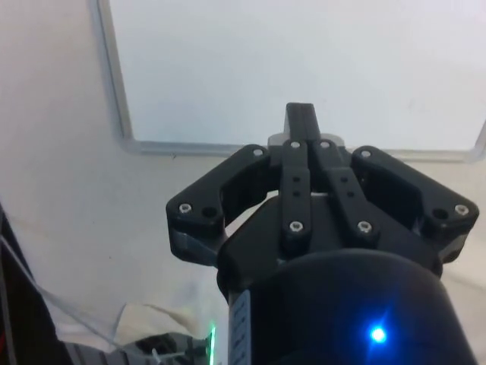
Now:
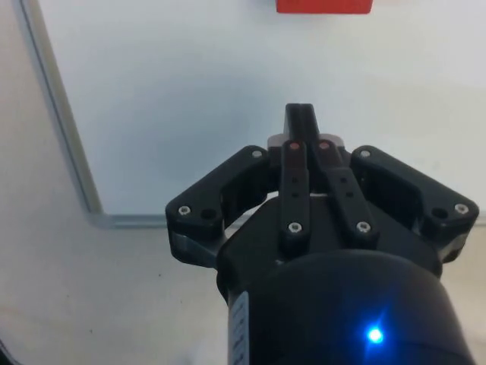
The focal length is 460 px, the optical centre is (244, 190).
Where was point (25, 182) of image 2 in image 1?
[69, 107]
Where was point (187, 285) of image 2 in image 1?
hidden
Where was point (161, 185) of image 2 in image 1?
[183, 114]
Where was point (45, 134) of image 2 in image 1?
[92, 63]
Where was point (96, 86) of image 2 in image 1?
[139, 20]
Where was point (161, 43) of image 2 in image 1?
out of view
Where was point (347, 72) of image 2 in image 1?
[342, 16]
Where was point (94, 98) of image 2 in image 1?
[136, 31]
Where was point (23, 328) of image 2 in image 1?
[49, 251]
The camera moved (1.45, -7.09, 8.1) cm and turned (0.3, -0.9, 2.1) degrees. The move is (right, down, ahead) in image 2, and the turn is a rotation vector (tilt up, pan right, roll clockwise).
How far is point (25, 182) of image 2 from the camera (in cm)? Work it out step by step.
In image 1: (69, 107)
Lens distortion: small
Corrected for the turn = (69, 107) rotated by (-0.3, 0.9, -2.1) degrees = (75, 116)
Shift in y = 116 − 182 = -66 px
Pixels from centre = 116 − 190 = -74 px
Depth = (focal length × move down − pixels from centre × move ahead) ÷ shift = (460 × (-7.09) − (-74) × 8.1) ÷ (-66) = (-3261.4 − (-599.4)) ÷ (-66) = -2662 ÷ (-66) = 40.3 cm
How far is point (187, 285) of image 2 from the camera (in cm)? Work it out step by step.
In image 1: hidden, so can't triangulate
Depth by eye ≈ 51.6 cm
